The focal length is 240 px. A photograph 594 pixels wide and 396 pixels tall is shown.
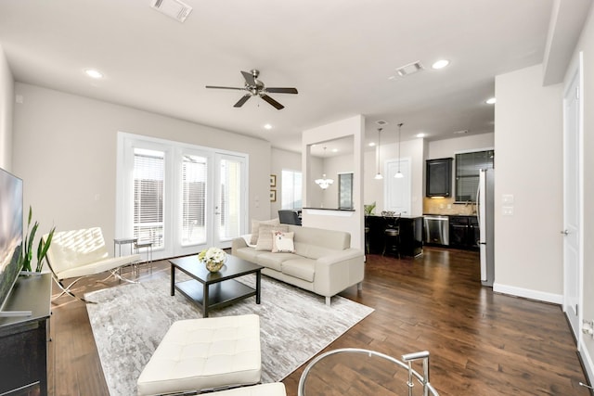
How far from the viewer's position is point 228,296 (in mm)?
2672

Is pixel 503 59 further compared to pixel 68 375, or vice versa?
pixel 503 59

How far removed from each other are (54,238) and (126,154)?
1.96 m

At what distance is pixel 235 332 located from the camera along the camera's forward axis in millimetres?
1600

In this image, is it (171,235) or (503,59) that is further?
(171,235)

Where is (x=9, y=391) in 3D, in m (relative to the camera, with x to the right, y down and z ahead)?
(-1.47, 0.99, 1.24)

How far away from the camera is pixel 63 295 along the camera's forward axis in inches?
122

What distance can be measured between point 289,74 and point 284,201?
5240 millimetres

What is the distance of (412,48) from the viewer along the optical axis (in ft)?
8.82

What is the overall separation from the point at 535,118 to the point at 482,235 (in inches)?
65.7

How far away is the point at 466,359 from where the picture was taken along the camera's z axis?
1921 mm

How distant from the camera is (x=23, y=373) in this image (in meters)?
1.27

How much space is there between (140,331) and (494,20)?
437 cm

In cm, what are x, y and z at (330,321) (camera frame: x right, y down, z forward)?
(34, 125, 248)

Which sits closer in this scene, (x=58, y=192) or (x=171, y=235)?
(x=58, y=192)

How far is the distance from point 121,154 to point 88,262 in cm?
203

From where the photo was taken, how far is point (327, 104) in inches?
167

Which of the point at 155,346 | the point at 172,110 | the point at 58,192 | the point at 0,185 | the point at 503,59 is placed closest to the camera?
the point at 0,185

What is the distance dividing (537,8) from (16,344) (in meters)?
4.32

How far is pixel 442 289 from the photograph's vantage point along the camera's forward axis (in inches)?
133

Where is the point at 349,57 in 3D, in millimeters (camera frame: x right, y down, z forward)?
(612, -1646, 2846)

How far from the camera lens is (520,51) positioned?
8.91 feet

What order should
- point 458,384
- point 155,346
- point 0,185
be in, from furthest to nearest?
point 155,346
point 458,384
point 0,185
